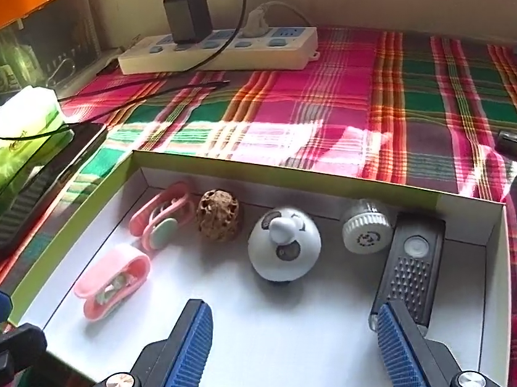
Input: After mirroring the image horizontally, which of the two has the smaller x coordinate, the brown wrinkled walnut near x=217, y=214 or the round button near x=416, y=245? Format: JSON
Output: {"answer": "the round button"}
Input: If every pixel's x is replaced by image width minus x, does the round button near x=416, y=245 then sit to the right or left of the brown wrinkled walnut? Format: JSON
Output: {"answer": "left"}
